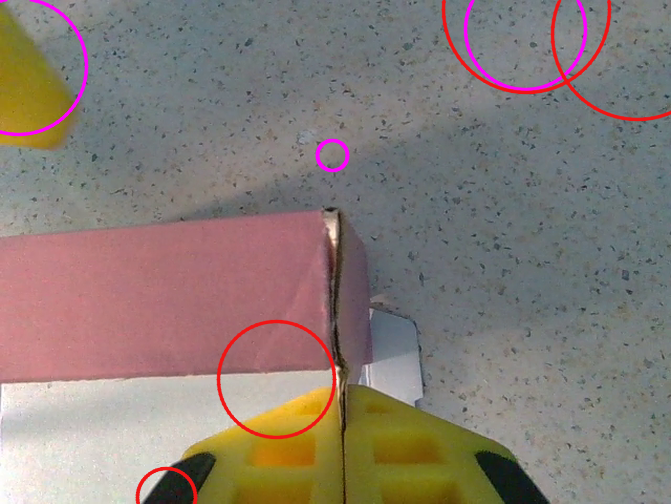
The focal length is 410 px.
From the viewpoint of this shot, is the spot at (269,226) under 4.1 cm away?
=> no
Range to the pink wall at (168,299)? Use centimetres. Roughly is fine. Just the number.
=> 7
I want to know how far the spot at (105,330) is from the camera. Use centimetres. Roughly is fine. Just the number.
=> 7
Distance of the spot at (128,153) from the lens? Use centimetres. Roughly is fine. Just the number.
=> 22
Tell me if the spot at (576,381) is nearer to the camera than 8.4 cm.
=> no
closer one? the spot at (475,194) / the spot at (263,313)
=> spot at (263,313)
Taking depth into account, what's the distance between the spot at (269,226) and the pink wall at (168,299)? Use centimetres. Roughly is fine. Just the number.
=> 2
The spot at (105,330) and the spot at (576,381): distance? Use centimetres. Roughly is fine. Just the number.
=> 19
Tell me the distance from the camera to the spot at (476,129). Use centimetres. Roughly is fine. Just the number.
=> 20
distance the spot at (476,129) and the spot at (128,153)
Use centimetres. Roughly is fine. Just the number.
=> 18
